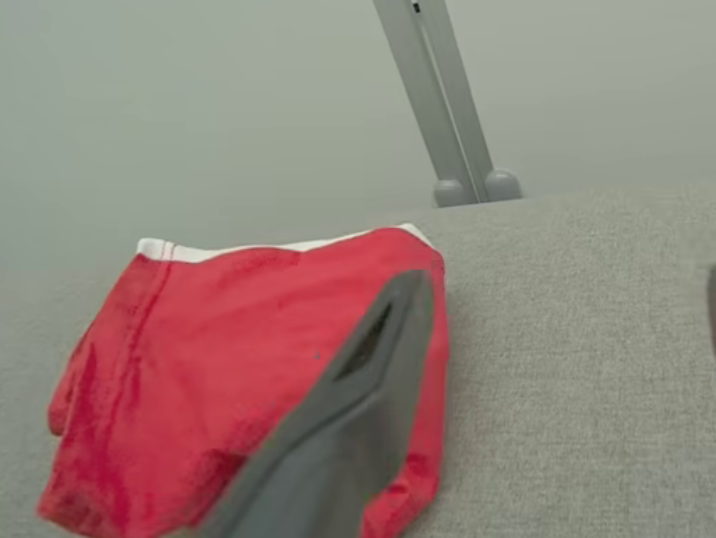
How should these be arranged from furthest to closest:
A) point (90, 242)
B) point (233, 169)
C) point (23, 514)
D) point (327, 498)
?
point (90, 242) > point (233, 169) > point (23, 514) > point (327, 498)

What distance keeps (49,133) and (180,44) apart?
0.865 ft

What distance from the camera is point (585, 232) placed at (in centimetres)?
39.6

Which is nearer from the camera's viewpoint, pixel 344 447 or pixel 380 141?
pixel 344 447

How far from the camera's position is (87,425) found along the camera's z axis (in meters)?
0.29

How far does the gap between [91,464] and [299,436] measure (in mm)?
221

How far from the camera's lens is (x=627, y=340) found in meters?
0.30

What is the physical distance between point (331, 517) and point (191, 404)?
8.93 inches

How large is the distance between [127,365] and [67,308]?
11.01 inches

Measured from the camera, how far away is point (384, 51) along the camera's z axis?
2.586ft

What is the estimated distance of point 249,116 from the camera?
90.8 centimetres

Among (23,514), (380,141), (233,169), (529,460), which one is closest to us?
(529,460)

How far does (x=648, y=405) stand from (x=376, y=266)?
5.45 inches

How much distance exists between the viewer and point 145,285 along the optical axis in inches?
13.93

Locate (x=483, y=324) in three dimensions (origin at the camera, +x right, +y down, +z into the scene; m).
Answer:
(0.064, 0.029, 0.349)

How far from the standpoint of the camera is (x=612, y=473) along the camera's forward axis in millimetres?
247

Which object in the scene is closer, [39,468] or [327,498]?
[327,498]

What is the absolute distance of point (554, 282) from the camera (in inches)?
14.05

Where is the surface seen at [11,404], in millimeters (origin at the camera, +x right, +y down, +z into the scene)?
(-195, 78, 467)

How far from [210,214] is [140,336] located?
2.316ft

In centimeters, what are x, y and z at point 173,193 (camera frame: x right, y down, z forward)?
(-23.8, -10.3, 102.3)

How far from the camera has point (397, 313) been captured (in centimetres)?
10.0

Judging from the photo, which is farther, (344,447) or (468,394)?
(468,394)
